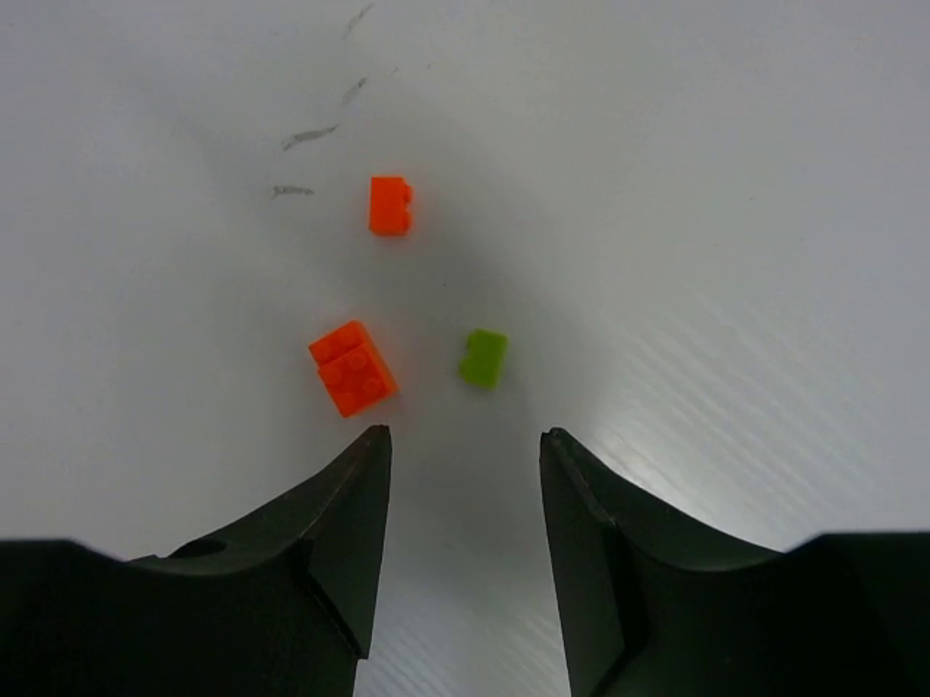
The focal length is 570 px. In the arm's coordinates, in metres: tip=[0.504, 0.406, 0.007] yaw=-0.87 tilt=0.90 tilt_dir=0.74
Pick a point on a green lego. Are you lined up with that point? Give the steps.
Green lego: pixel (480, 369)
Going straight down, the gripper lands at: (469, 431)
Error right in the picture ≈ 0.003 m
Error up in the picture ≈ 0.018 m
Picture right, in the arm's axes = (cos(yaw), sin(yaw)) = (cos(-0.87), sin(-0.87)) = (0.645, -0.764)
Picture up, in the arm's axes = (-sin(yaw), cos(yaw)) = (0.764, 0.645)
Move = error right · picture right + error up · picture up = 0.003 · (0.645, -0.764) + 0.018 · (0.764, 0.645) = (0.016, 0.009) m
Goal = tip + move = (0.504, 0.406) + (0.016, 0.009) = (0.520, 0.415) m
Length of the move = √(0.016² + 0.009²) = 0.018 m
Lined up (within 0.02 m)? 0.018 < 0.02, so yes
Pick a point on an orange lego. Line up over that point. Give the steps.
Orange lego: pixel (353, 371)
Going straight down, the gripper lands at: (469, 431)
Error right in the picture ≈ -0.031 m
Error up in the picture ≈ 0.017 m
Picture right, in the arm's axes = (cos(yaw), sin(yaw)) = (cos(-0.87), sin(-0.87)) = (0.645, -0.764)
Picture up, in the arm's axes = (-sin(yaw), cos(yaw)) = (0.764, 0.645)
Move = error right · picture right + error up · picture up = -0.031 · (0.645, -0.764) + 0.017 · (0.764, 0.645) = (-0.007, 0.035) m
Goal = tip + move = (0.504, 0.406) + (-0.007, 0.035) = (0.497, 0.441) m
Length of the move = √((-0.007)² + 0.035²) = 0.036 m
Lined up already (within 0.02 m)? 0.036 ≥ 0.02, so no
